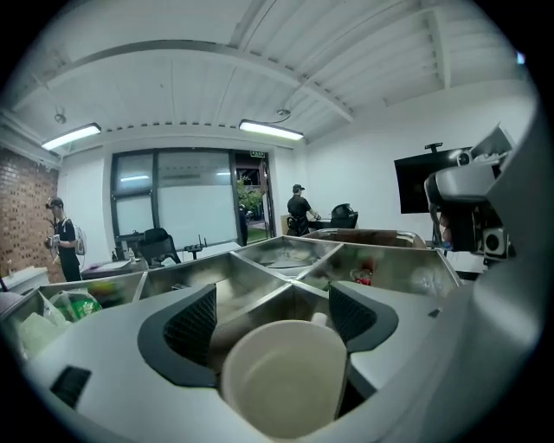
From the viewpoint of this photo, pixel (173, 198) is 6.8 feet away.
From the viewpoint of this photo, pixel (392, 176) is 5.8 feet away.
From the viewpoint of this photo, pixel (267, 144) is 9.4 feet away.
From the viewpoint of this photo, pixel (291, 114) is 6.9 feet away.
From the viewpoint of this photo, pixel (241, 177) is 9.4 feet away.
